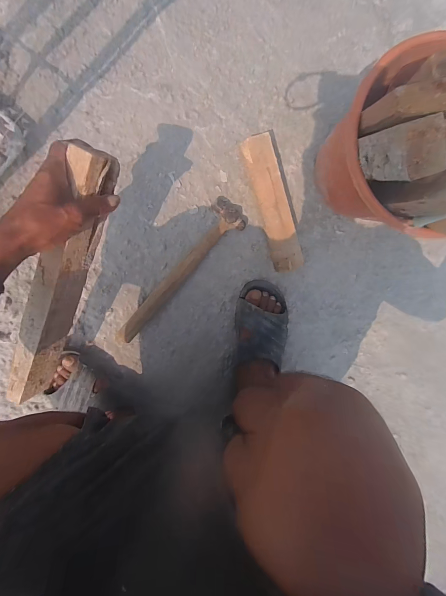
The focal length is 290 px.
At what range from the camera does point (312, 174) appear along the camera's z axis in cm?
59.5

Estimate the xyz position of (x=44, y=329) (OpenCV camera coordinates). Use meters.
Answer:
(-0.252, 0.042, 0.408)

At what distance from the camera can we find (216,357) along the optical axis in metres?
0.64

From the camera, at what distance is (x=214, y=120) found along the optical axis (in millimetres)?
551

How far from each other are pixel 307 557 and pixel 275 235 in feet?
1.65

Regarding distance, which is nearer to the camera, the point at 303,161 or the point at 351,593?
the point at 351,593

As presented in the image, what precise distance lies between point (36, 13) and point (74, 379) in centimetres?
67.0

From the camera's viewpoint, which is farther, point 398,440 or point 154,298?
point 398,440

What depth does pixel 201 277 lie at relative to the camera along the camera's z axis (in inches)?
24.54

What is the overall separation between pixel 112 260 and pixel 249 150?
1.148 feet

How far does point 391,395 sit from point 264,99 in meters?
0.73

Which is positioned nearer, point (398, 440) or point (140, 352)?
point (140, 352)

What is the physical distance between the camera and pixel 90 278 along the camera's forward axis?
574mm

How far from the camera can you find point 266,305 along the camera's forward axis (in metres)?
0.60

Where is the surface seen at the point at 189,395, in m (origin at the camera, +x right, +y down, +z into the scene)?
(-0.073, 0.205, 0.642)

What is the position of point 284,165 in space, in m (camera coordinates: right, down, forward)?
(0.131, -0.283, 0.600)

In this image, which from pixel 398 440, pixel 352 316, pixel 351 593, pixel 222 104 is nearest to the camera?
pixel 351 593

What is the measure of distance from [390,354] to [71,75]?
89.9cm

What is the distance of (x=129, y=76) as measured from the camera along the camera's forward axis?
51.7 cm

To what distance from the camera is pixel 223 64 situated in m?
0.55

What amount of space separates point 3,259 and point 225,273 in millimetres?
414

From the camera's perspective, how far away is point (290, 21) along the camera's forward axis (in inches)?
21.61

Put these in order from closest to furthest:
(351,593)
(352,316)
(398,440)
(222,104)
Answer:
(351,593) → (222,104) → (352,316) → (398,440)
